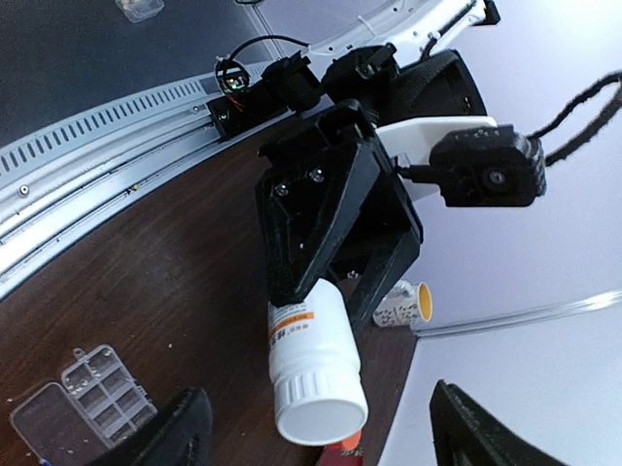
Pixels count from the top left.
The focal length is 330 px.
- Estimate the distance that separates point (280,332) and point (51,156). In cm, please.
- 32.8 cm
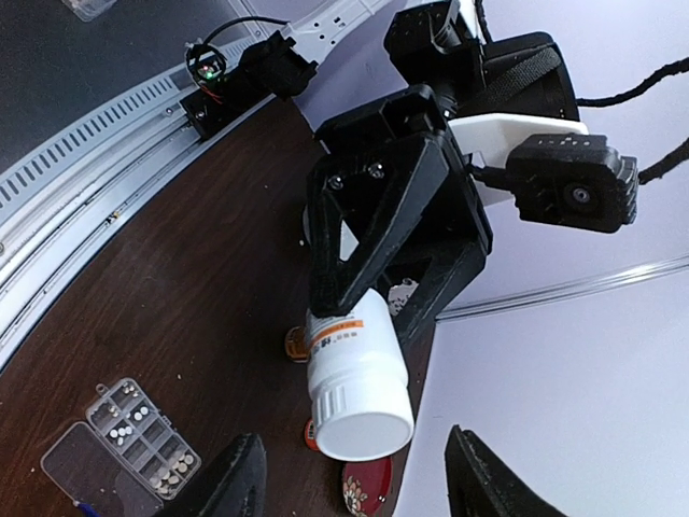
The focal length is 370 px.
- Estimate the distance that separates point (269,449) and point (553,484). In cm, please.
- 53.5 cm
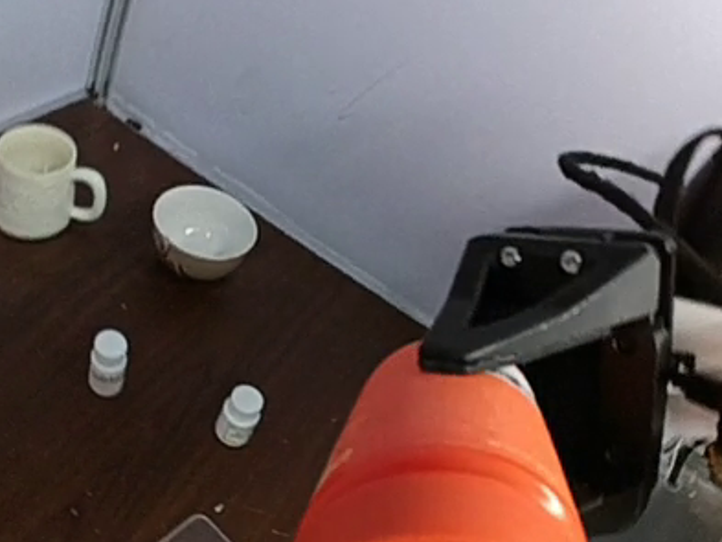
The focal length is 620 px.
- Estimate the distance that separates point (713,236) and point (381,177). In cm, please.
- 57.3 cm
